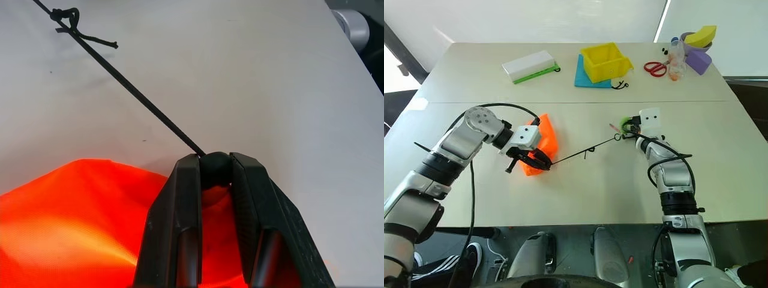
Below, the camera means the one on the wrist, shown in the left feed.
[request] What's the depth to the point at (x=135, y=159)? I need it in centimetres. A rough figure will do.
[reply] I'd say 12 centimetres.
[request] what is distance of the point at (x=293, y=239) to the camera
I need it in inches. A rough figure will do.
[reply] Approximately 2 inches.
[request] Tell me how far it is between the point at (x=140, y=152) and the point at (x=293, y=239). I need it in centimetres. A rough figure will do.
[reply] approx 8 centimetres
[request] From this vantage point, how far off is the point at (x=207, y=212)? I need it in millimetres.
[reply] Estimated at 91 millimetres.
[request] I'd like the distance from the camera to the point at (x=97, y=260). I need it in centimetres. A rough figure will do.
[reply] 9 centimetres, roughly.
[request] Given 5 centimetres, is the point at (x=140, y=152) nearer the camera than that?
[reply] no
